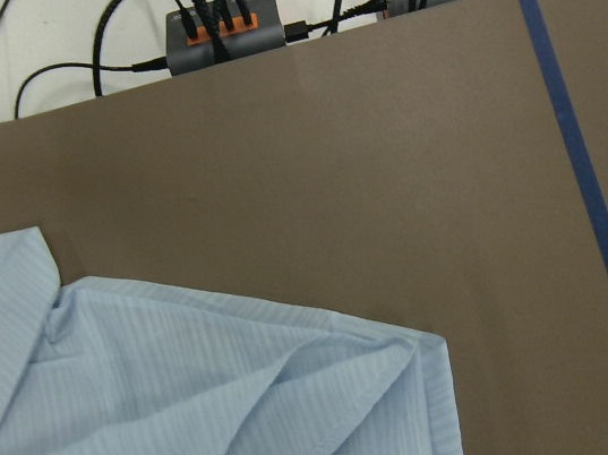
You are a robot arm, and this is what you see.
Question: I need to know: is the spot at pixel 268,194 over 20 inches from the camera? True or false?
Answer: False

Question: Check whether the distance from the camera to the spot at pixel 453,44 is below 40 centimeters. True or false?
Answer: True

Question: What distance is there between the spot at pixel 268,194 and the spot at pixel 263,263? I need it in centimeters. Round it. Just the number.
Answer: 4

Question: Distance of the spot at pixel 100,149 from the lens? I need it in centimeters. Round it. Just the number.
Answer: 32

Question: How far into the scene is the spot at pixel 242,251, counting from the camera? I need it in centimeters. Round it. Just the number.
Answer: 30

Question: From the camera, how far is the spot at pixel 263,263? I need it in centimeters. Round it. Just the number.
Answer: 30

